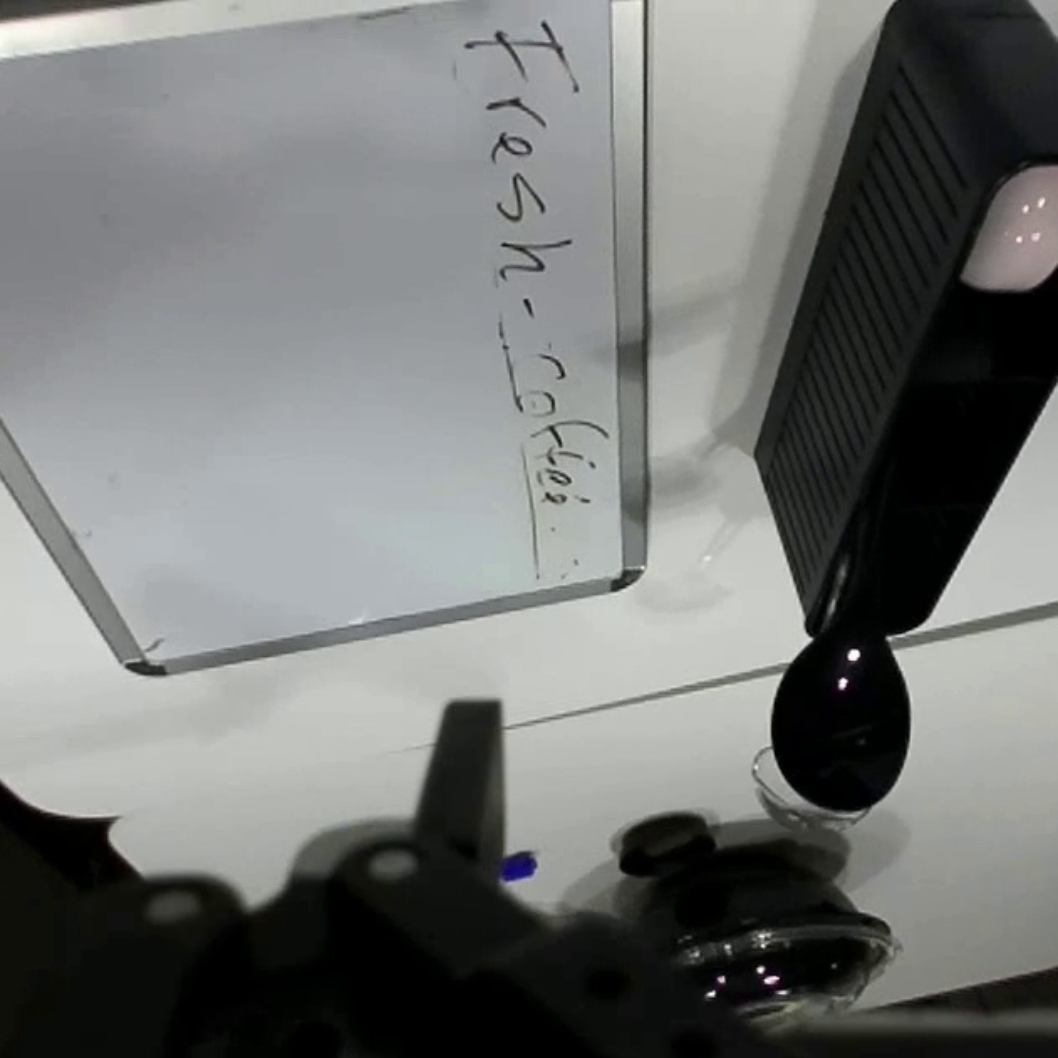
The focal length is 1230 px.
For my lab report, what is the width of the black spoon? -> 5.4 centimeters
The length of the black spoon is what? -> 7.5 centimeters
